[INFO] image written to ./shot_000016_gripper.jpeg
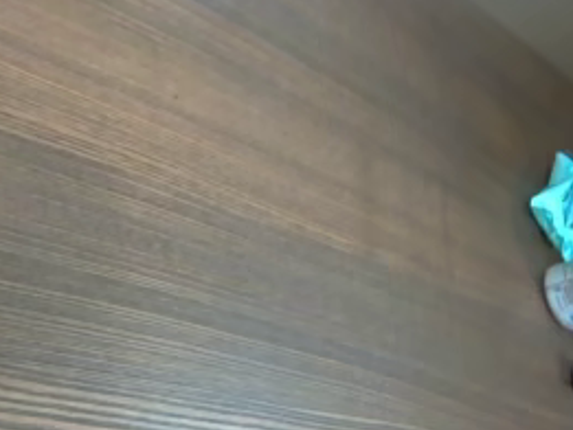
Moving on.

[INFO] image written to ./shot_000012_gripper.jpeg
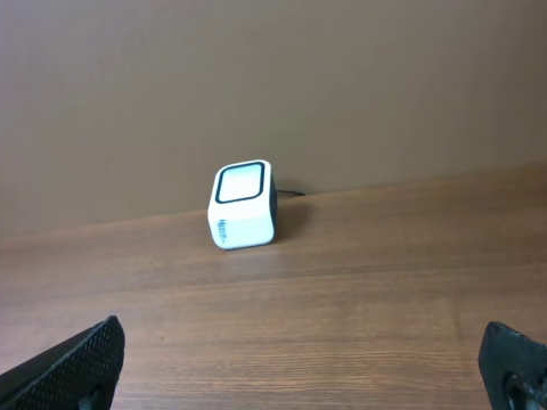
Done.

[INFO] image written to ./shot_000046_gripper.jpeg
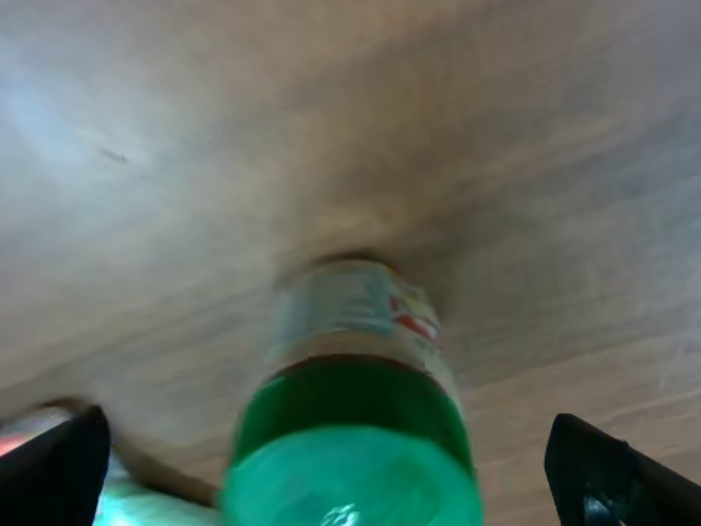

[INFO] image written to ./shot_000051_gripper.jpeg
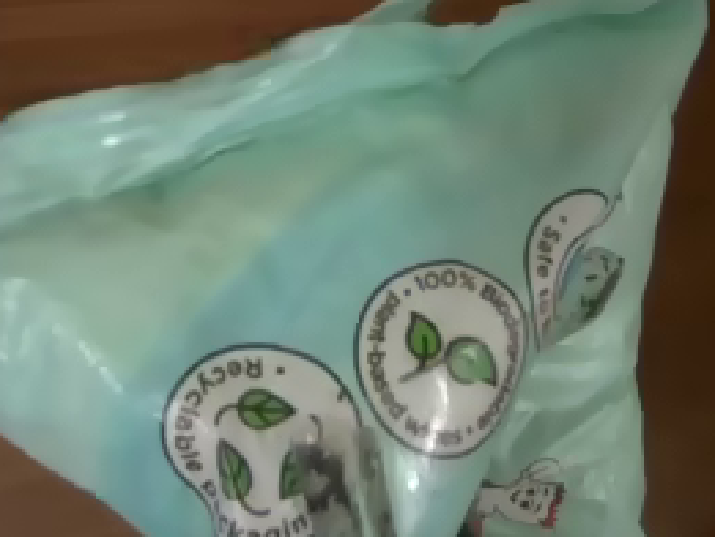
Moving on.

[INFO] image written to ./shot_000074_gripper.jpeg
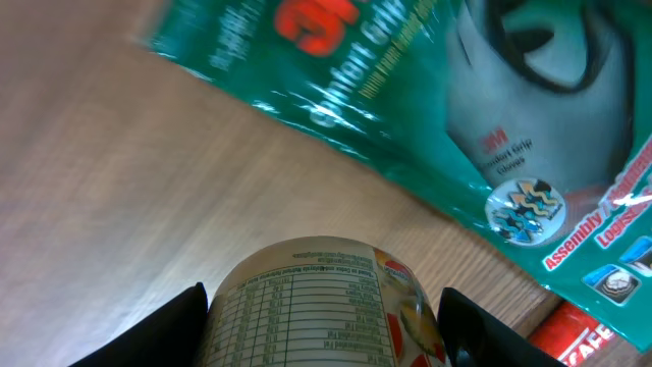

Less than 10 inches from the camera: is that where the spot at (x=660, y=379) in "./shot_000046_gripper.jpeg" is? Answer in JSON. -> {"answer": true}
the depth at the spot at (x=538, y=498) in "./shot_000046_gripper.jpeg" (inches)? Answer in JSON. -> {"answer_in": 9.4}
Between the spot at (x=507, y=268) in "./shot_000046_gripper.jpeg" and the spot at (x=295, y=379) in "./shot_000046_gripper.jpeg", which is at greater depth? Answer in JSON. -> {"answer": "spot at (x=507, y=268) in \"./shot_000046_gripper.jpeg\""}
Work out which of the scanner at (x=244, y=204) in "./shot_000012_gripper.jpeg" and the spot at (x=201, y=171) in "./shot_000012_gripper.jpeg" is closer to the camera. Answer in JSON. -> {"answer": "scanner at (x=244, y=204) in \"./shot_000012_gripper.jpeg\""}
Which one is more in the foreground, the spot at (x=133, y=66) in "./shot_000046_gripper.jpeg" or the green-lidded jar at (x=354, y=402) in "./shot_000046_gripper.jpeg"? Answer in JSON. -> {"answer": "green-lidded jar at (x=354, y=402) in \"./shot_000046_gripper.jpeg\""}
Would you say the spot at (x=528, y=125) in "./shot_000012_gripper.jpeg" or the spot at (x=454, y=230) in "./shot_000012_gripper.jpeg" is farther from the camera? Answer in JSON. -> {"answer": "spot at (x=528, y=125) in \"./shot_000012_gripper.jpeg\""}
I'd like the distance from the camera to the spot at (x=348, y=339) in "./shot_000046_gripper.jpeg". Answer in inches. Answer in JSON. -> {"answer_in": 4.9}
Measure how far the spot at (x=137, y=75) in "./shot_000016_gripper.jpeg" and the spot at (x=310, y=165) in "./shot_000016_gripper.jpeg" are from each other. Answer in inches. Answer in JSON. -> {"answer_in": 6.0}
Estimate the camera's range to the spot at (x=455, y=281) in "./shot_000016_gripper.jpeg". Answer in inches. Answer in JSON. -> {"answer_in": 24.3}
